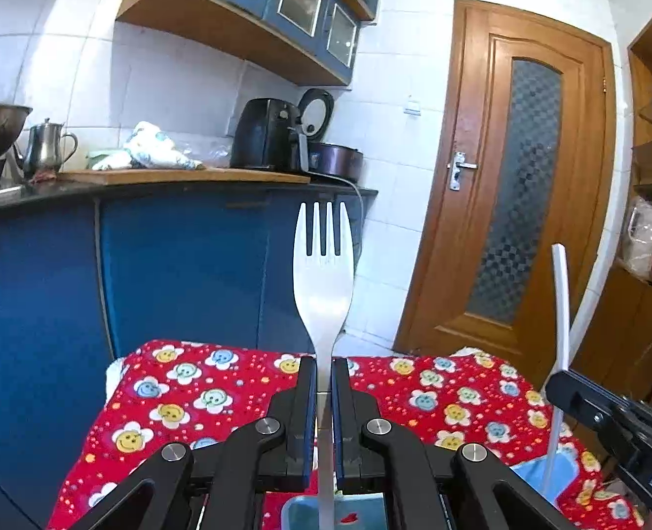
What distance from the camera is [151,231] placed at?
481 millimetres

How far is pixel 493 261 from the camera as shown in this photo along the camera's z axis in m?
1.244

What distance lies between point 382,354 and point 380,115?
121.2cm

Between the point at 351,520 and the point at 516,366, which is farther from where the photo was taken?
the point at 516,366

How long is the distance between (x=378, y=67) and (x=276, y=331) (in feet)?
4.361

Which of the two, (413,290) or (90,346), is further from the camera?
(413,290)

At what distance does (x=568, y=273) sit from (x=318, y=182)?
1185 millimetres

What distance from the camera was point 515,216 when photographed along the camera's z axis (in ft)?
3.812

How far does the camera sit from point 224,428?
0.820 ft

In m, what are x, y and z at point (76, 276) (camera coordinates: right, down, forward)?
(-0.390, 0.009, 0.360)

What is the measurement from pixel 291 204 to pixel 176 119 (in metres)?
0.574

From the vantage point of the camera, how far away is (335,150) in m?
1.236

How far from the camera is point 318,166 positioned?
127.1 centimetres

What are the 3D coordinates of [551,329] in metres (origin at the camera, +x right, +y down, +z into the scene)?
(1.089, 0.291, 1.151)

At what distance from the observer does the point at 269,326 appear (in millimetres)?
947

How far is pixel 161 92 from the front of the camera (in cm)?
82.2

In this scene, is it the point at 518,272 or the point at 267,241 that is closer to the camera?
the point at 267,241

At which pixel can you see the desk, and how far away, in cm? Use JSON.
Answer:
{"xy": [185, 403], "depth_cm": 26.9}
